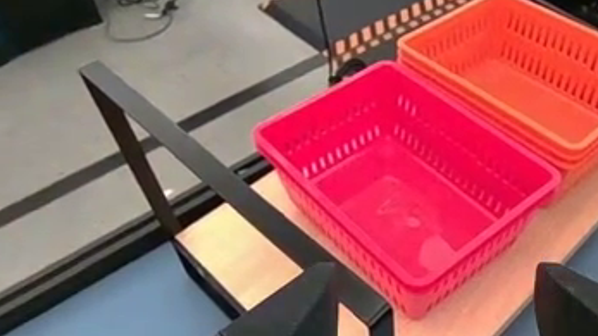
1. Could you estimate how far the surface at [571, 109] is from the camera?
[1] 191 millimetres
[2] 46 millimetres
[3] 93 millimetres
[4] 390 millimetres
[4] 390 millimetres
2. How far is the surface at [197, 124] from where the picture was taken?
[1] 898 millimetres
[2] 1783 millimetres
[2] 1783 millimetres
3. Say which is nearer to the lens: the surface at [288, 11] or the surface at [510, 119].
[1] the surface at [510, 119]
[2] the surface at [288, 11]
[1] the surface at [510, 119]
